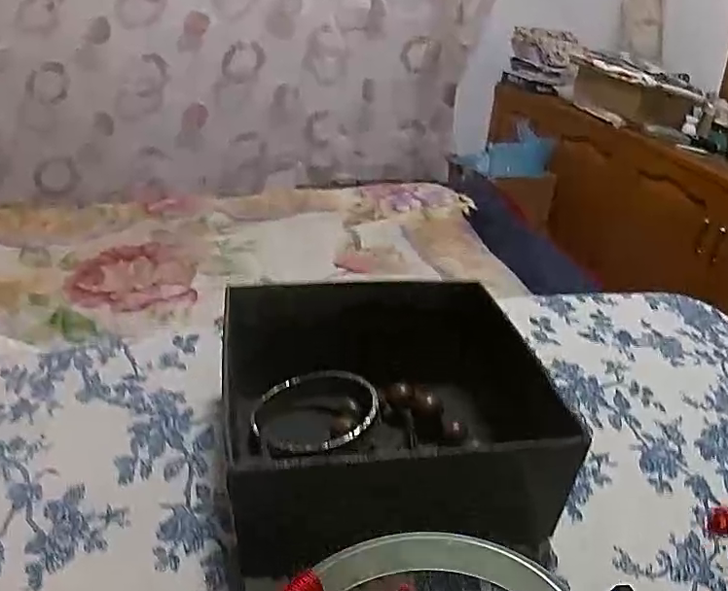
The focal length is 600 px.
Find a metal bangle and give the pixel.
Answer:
(317, 413)

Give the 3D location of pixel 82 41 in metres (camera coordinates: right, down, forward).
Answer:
(-0.900, -0.866, 1.658)

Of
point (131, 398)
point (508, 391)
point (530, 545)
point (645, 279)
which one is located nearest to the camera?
point (530, 545)

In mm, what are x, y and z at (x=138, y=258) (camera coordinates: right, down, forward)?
(-435, -90, 1112)

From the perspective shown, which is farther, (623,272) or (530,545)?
(623,272)

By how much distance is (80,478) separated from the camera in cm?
23.9

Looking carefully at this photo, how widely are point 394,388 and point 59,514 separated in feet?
0.543

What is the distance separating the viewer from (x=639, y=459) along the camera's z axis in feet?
0.901

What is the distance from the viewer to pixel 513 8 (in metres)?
2.107

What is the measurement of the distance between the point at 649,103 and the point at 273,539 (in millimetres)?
1802

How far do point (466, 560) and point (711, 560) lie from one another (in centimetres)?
17.0

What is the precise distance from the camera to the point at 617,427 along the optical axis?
0.983 ft

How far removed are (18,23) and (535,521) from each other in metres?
2.038

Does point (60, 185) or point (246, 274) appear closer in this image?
point (246, 274)

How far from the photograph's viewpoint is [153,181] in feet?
6.444

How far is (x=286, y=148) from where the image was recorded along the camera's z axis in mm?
2090

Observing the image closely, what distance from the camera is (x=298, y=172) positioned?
84.73 inches

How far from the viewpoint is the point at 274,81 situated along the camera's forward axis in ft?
6.439
